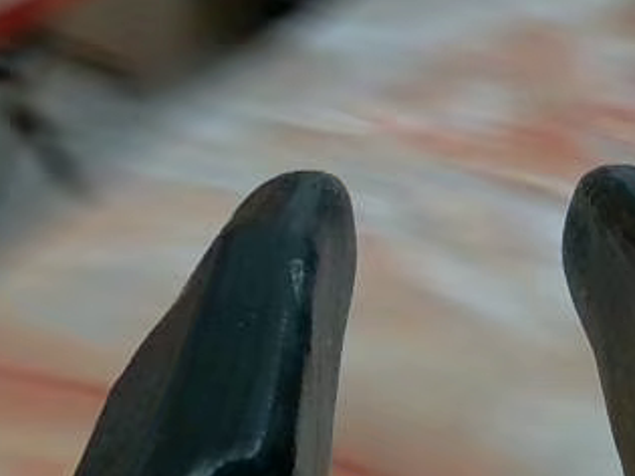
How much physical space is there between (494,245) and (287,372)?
0.198 meters

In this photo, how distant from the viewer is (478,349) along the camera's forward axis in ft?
0.705

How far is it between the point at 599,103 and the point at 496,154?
0.070 metres

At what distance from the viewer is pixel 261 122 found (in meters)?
0.310

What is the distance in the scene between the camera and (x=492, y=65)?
0.358 metres

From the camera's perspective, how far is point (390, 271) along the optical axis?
24.3 cm

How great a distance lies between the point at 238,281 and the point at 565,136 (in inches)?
10.47

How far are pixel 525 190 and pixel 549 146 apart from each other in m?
0.035

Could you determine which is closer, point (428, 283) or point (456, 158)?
point (428, 283)

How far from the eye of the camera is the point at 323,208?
85mm

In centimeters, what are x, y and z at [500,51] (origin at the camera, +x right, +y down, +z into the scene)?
(8.6, -8.7, 37.0)

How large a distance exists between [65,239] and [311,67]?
136mm

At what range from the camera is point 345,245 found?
10.0 cm

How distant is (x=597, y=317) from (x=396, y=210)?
0.177 meters

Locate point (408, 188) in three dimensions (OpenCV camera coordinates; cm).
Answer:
(3.1, -1.7, 27.8)

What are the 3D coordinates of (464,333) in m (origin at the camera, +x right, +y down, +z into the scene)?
(0.040, 0.026, 0.220)

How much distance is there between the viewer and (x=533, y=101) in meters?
0.333

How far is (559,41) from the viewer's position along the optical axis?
1.264 ft

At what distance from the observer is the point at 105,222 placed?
0.859 ft
